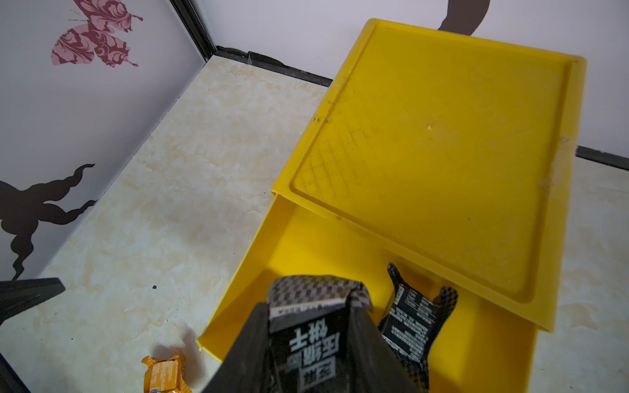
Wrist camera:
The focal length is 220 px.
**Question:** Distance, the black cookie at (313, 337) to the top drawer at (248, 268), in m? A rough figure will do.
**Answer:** roughly 0.12 m

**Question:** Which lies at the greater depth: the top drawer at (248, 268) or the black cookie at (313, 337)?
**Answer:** The top drawer is more distant.

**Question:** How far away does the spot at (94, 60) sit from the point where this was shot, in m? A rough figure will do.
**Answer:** It's roughly 0.44 m from the lens.

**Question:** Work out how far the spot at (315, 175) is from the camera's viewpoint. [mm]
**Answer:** Around 175 mm.

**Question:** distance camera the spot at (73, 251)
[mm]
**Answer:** 432 mm or so.

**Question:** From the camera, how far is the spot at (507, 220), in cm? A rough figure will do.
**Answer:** About 14 cm from the camera.

